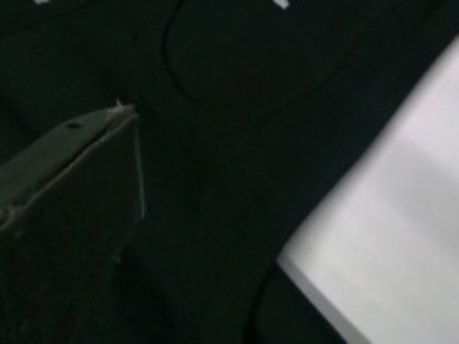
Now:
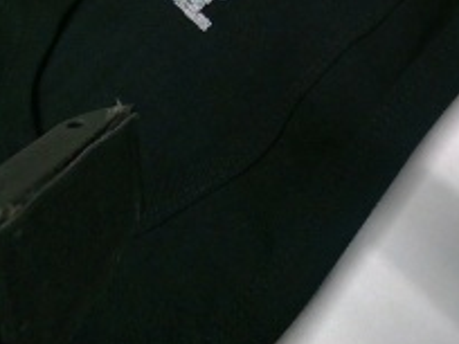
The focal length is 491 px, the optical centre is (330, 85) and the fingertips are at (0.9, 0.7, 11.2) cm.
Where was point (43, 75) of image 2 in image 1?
[168, 36]
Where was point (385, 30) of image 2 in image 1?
[404, 9]
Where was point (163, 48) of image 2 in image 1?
[253, 20]
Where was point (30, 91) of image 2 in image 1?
[160, 46]
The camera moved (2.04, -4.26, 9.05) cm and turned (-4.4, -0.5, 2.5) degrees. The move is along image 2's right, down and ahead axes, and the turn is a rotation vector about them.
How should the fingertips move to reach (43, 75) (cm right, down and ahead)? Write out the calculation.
In image 1: (168, 36)
Lens distortion: small
With the camera's turn undone = (168, 36) rotated by (4.4, 0.5, -2.5) degrees = (168, 5)
Shift in x = 168 − 43 = 125 px
Pixels from centre = 168 − 330 = -162 px
Depth = (focal length × move right − pixels from centre × move ahead) / shift = (491 × 2.04 − (-162) × 9.05) / 125 = (1001.64 − (-1466.1)) / 125 = 2467.74 / 125 = 19.7 cm
Right of the camera = (x − centre x) × depth / focal length = (43 − 330) × 19.7 / 491 = -11.5 cm
Down from the camera = (y − centre y) × depth / focal length = (75 − 85) × 19.7 / 491 = -0.4 cm
Offset = (right, down, depth) − fingertips = (-11.5, -0.4, 19.7) − (0.9, 0.7, 11.2) = (-12.4, -1.1, 8.5) cm
If I closed now, would that point be between the fingertips? no
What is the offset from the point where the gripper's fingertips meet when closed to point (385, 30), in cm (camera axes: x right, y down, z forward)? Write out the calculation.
In image 1: (404, 9)
Lens distortion: small
With the camera's turn undone = (404, 9) rotated by (4.4, 0.5, -2.5) degrees = (405, -34)
Shift in y = -34 − 30 = -64 px
Pixels from centre = -34 − 85 = -119 px
Depth = (focal length × move down − pixels from centre × move ahead) / shift = (491 × (-4.26) − (-119) × 9.05) / (-64) = (-2091.66 − (-1076.95)) / (-64) = -1014.71 / (-64) = 15.9 cm
Right of the camera = (x − centre x) × depth / focal length = (385 − 330) × 15.9 / 491 = 1.8 cm
Down from the camera = (y − centre y) × depth / focal length = (30 − 85) × 15.9 / 491 = -1.8 cm
Offset = (right, down, depth) − fingertips = (1.8, -1.8, 15.9) − (0.9, 0.7, 11.2) = (0.9, -2.5, 4.7) cm
If I closed now, would that point be between the fingertips? no
